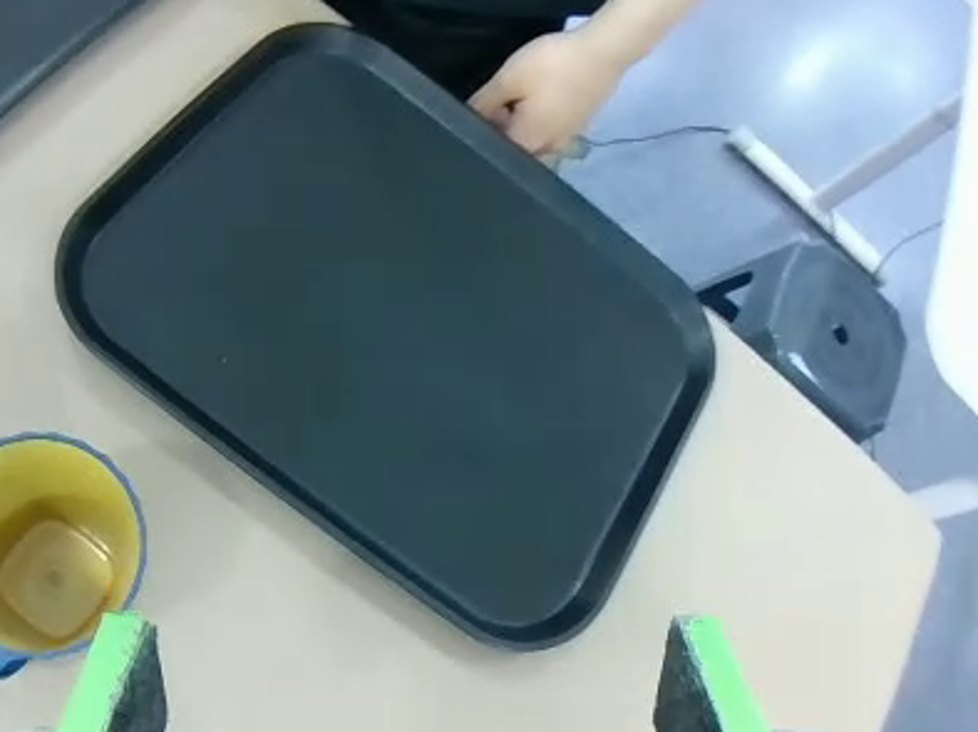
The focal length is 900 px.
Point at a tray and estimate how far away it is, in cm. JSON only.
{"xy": [333, 271], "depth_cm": 48.0}
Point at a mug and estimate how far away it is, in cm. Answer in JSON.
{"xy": [63, 507], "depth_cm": 36.6}
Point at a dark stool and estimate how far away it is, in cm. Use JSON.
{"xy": [803, 306], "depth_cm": 123.6}
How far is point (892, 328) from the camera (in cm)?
129.8
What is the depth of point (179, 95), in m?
0.480
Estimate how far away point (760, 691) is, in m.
0.509
